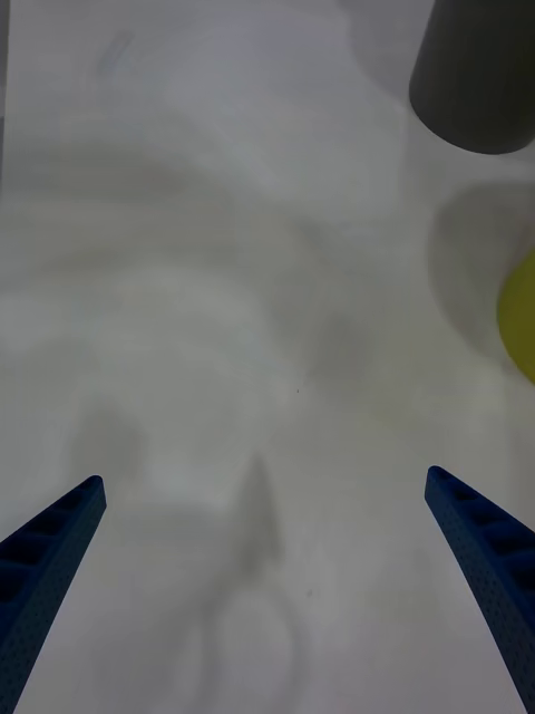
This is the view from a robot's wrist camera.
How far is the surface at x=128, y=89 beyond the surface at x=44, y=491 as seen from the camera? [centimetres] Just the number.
16.3
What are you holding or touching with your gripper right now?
Nothing.
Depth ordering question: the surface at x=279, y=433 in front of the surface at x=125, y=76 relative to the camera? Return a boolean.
true
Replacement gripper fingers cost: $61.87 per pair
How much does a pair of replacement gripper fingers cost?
A pair of replacement gripper fingers costs $61.87.
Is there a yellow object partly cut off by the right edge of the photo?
Yes, there is.
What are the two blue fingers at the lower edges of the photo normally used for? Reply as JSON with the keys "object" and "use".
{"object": "blue gripper fingers", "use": "grasping and holding objects"}
